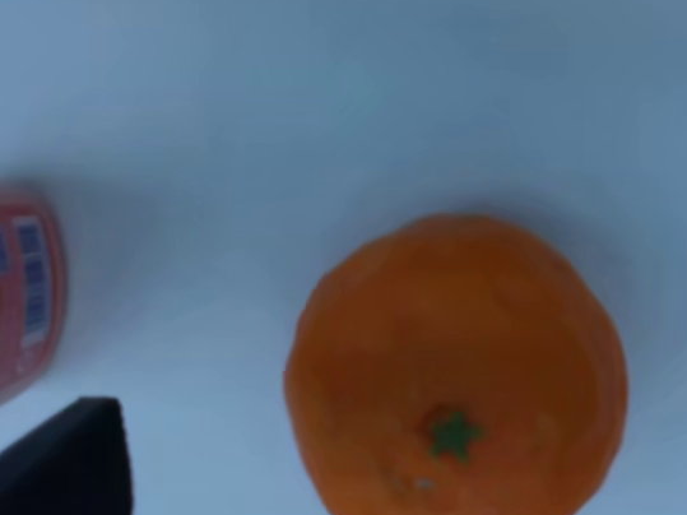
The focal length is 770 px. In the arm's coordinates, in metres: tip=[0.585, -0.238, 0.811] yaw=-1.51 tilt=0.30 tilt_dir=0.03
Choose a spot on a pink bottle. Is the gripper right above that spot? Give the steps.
Pink bottle: at (32, 260)
Spot straight below the gripper: (429, 388)
Error right in the image ≈ -0.091 m
Error up in the image ≈ 0.019 m
Image right, in the arm's axes = (cos(yaw), sin(yaw)) = (cos(-1.51), sin(-1.51)) = (0.061, -0.998)
Image up, in the arm's axes = (-sin(yaw), cos(yaw)) = (0.998, 0.061)
Move = error right · image right + error up · image up = -0.091 · (0.061, -0.998) + 0.019 · (0.998, 0.061) = (0.013, 0.092) m
New position = tip + move = (0.585, -0.238) + (0.013, 0.092) = (0.598, -0.146) m
Distance to move = √(0.013² + 0.092²) = 0.093 m
Lined up (within 0.02 m)? 0.093 ≥ 0.02, so no
